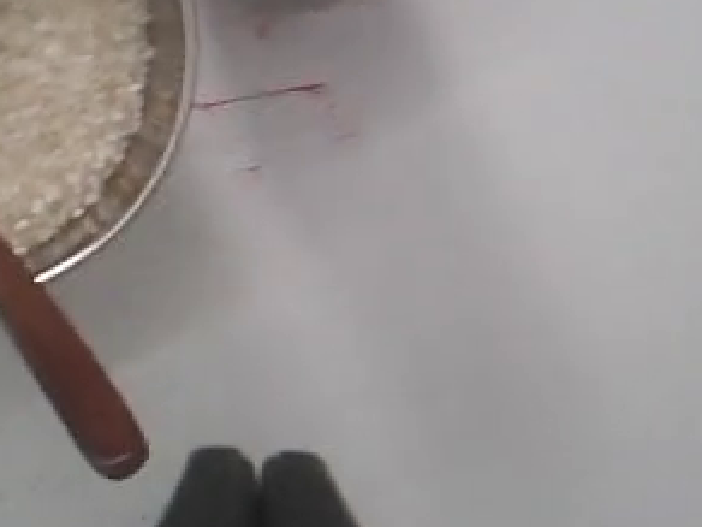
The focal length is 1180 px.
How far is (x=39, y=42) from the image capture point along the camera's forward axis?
12.09 inches

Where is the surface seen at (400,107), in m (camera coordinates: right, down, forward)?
(0.017, -0.053, 0.404)

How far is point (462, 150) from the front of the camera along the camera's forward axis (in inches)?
16.24

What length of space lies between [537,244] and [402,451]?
0.09 m

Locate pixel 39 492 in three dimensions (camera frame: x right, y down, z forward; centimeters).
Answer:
(-9.6, 7.0, 35.8)

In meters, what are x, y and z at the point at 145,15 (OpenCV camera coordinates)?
(-0.055, -0.066, 0.312)

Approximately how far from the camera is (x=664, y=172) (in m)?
0.44

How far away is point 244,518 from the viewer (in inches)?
3.93

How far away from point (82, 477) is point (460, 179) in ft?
0.53

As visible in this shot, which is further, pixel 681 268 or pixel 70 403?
pixel 681 268

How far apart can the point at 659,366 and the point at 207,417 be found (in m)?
0.17

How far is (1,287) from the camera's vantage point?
0.933ft

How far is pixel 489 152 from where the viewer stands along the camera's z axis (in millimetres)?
416

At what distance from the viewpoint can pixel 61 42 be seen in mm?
309

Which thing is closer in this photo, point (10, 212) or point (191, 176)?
point (10, 212)

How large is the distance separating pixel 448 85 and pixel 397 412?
11.3 centimetres

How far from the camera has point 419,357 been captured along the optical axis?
0.41m

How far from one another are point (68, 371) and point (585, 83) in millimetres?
228

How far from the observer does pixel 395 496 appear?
403 mm

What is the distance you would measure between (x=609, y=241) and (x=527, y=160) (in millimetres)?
43
